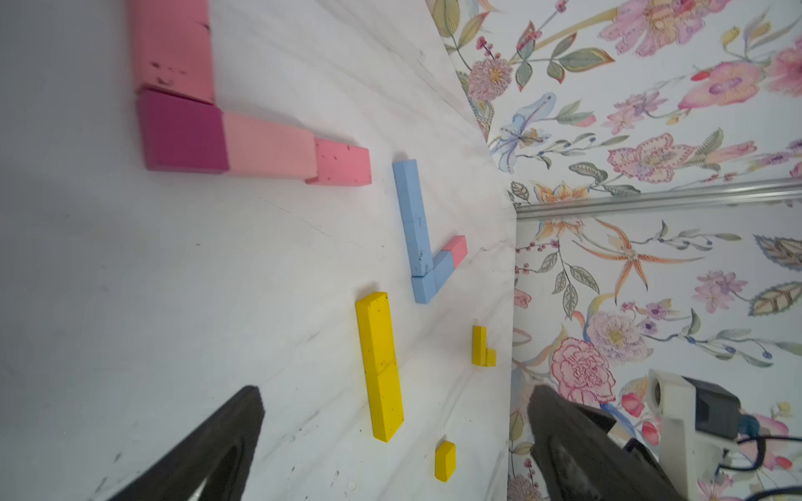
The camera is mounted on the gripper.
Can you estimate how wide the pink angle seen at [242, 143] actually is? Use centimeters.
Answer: 3.1 cm or so.
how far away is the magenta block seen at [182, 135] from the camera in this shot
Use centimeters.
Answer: Around 12.8 cm.
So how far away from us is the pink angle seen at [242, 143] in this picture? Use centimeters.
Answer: Depth: 15.1 cm.
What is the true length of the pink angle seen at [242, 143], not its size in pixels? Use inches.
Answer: around 2.2 in
